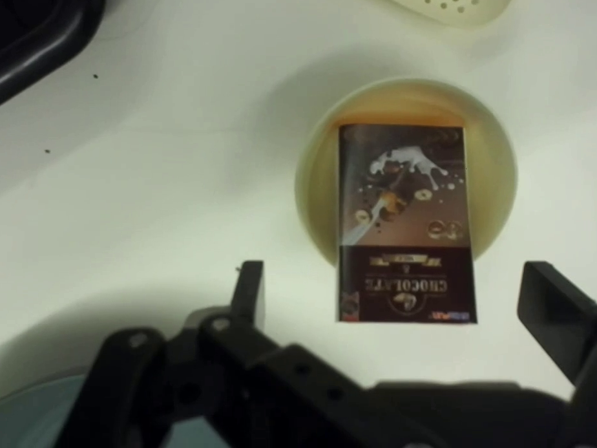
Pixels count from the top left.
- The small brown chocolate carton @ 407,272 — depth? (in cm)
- About 16.0 centimeters from the camera.
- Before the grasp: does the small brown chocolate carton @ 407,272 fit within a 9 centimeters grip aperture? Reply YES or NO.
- YES.
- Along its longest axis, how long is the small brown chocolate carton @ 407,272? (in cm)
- Roughly 6.9 centimeters.
